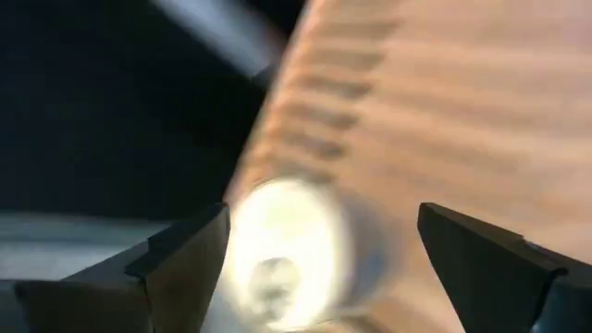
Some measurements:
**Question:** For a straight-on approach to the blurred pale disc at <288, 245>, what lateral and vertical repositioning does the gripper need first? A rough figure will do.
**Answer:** left by 1 inch; down by 1 inch

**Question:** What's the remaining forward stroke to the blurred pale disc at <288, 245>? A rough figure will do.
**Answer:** 1 inch

